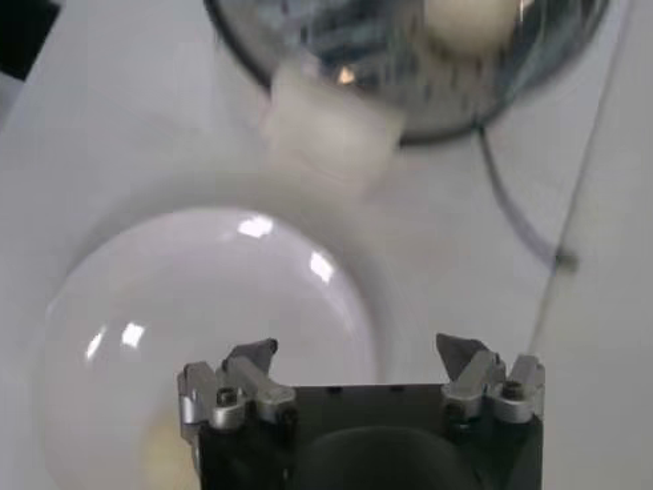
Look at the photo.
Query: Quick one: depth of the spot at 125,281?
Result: 0.416m
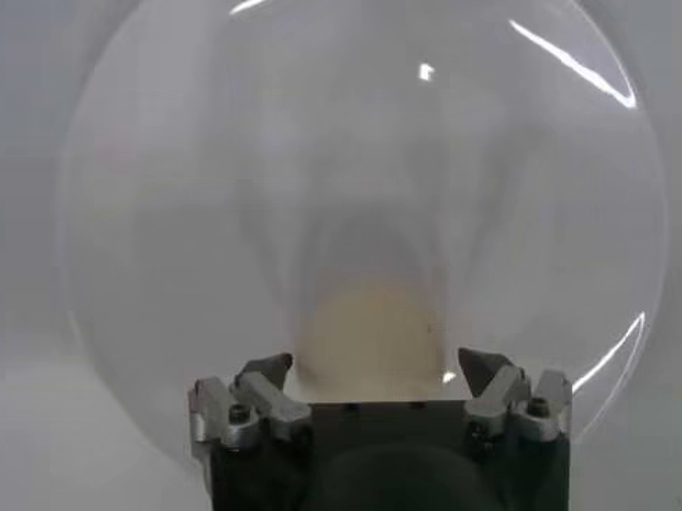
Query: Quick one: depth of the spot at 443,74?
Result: 0.259m
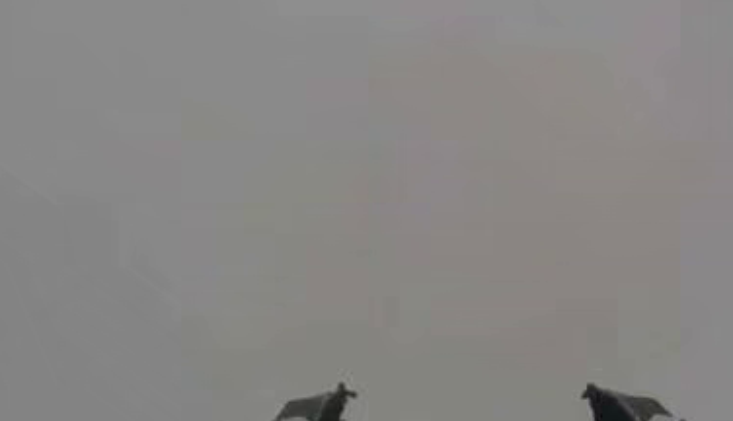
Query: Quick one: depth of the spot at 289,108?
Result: 0.523m
